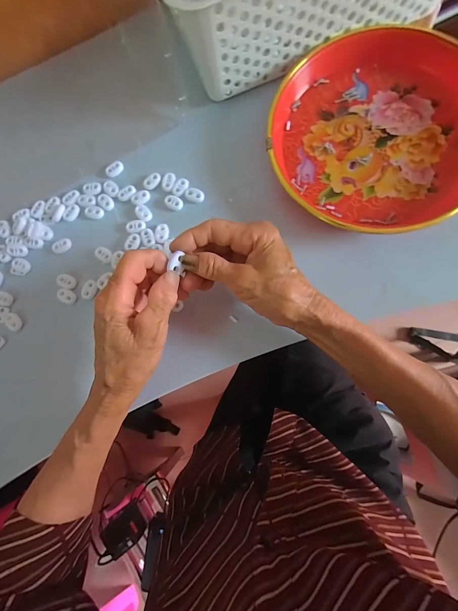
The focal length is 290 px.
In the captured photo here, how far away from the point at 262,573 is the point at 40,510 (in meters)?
0.189

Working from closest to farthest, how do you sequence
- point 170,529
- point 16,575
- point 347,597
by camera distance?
point 347,597
point 16,575
point 170,529

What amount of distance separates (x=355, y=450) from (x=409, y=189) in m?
0.320

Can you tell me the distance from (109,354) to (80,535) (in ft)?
0.615

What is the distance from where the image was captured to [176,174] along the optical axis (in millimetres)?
335

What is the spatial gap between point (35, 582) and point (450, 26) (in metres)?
1.789

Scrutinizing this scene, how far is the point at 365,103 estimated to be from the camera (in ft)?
1.044

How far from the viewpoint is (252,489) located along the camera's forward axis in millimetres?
331

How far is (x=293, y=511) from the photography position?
0.302m

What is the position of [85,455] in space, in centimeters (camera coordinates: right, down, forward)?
(-12.1, 12.7, 24.5)

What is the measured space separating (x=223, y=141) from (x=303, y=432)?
376 mm

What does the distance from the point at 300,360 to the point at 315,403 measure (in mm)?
62

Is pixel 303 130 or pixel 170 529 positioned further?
pixel 170 529

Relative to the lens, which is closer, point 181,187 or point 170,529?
point 181,187

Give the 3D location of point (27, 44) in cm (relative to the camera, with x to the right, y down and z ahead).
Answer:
(-24.2, -31.3, 34.8)

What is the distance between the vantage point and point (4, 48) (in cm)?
34.1

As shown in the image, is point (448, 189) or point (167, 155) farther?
point (167, 155)

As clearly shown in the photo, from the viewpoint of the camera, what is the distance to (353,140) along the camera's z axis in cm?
31.4

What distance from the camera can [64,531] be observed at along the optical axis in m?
0.248

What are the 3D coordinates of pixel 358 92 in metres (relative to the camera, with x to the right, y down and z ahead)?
(0.143, -0.235, 0.319)

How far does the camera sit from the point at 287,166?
318 mm

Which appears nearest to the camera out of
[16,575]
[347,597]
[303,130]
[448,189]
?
[347,597]

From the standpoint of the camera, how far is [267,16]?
0.261m
